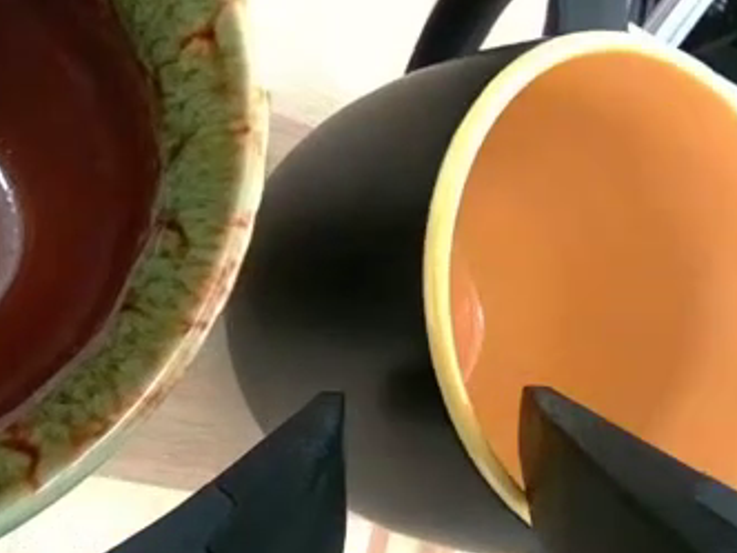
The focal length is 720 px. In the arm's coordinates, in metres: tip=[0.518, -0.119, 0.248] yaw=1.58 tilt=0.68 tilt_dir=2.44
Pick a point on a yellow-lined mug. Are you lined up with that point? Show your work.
Yellow-lined mug: at (531, 229)
Spot straight below the gripper: (431, 420)
Error right in the image ~ 0.066 m
Error up in the image ~ 0.048 m
Image right, in the arm's axes = (cos(yaw), sin(yaw)) = (cos(1.58), sin(1.58)) = (-0.009, 1.000)
Image up, in the arm's axes = (-sin(yaw), cos(yaw)) = (-1.000, -0.009)
Move = error right * image right + error up * image up = 0.066 * (-0.009, 1.000) + 0.048 * (-1.000, -0.009) = (-0.049, 0.066) m
Goal = tip + move = (0.518, -0.119) + (-0.049, 0.066) = (0.469, -0.053) m
Length of the move = sqrt((-0.049)**2 + 0.066**2) = 0.082 m
Lined up (within 0.02 m)? 0.082 >= 0.02, so no
